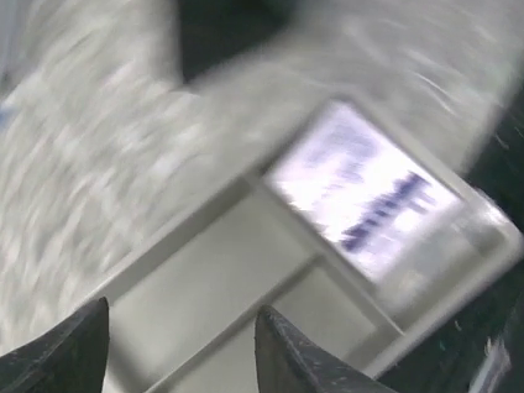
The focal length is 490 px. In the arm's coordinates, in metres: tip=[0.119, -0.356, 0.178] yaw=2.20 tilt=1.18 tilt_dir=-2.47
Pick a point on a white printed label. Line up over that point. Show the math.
White printed label: pixel (355, 184)
Where the gripper would land: (220, 359)
Gap right in the picture ≈ 0.083 m
Gap up in the picture ≈ 0.098 m
Picture right, in the arm's axes = (cos(yaw), sin(yaw)) = (cos(2.20), sin(2.20)) = (-0.589, 0.808)
Picture up, in the arm's axes = (-sin(yaw), cos(yaw)) = (-0.808, -0.589)
Move = gap right × picture right + gap up × picture up = 0.083 × (-0.589, 0.808) + 0.098 × (-0.808, -0.589) = (-0.128, 0.009) m
Target = tip + move = (0.119, -0.356) + (-0.128, 0.009) = (-0.009, -0.347) m
Length of the move = √((-0.128)² + 0.009²) = 0.128 m
Already lined up (within 0.02 m)? 0.128 ≥ 0.02, so no
